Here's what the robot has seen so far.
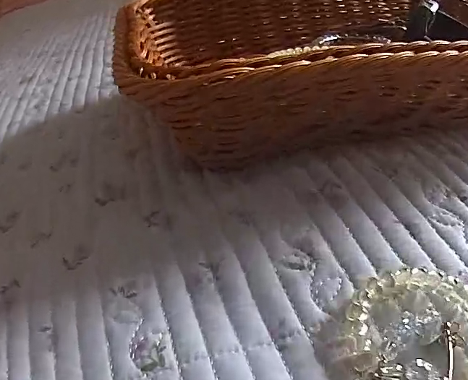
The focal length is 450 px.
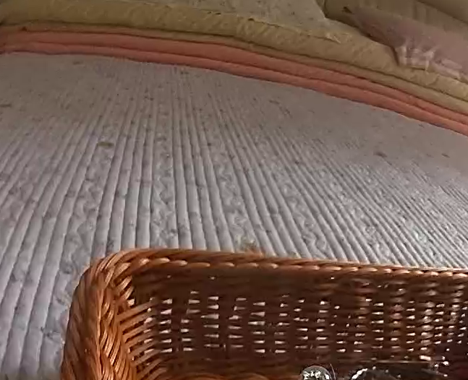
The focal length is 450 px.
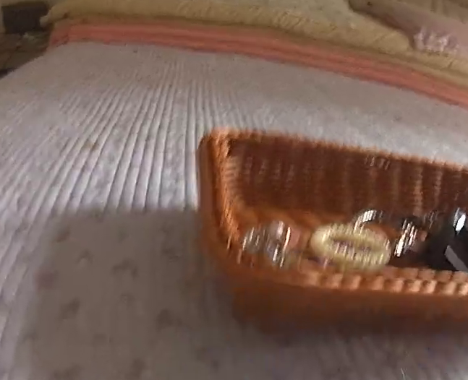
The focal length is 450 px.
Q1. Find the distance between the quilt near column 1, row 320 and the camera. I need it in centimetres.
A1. 22.5

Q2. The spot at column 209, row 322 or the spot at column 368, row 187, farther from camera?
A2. spot at column 368, row 187

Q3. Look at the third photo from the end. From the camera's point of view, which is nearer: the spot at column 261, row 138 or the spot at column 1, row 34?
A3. spot at column 261, row 138

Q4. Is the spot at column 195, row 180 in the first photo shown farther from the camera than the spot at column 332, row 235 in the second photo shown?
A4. no

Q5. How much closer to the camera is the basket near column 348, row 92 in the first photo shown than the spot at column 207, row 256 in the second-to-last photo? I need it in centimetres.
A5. 3.1

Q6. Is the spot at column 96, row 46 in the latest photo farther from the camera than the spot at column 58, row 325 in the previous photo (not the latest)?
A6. yes

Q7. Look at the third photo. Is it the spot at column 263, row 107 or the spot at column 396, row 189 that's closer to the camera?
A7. spot at column 396, row 189

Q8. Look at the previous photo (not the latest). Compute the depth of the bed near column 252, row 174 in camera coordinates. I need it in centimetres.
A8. 48.1

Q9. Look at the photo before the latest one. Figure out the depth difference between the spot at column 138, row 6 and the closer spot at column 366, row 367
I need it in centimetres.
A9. 70.2

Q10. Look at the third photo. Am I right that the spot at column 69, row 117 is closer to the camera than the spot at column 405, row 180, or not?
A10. no

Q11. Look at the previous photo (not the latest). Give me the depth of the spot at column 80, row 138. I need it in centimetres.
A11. 48.4

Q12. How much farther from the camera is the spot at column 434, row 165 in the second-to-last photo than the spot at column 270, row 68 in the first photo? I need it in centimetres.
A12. 56.5

